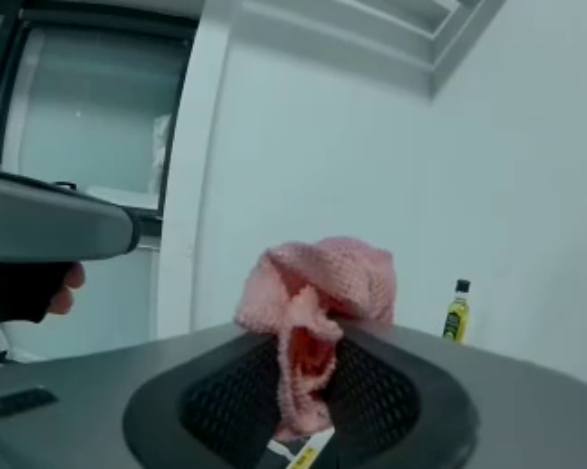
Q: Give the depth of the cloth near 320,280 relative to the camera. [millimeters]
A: 102mm, roughly.
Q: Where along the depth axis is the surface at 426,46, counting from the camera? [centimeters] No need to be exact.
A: Close to 105cm.
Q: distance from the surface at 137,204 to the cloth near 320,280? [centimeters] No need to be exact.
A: Close to 122cm.
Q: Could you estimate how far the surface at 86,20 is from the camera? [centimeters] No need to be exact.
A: That's 79cm.
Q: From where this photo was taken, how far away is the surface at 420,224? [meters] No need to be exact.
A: Around 1.18m.
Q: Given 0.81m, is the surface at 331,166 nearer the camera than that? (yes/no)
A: No.
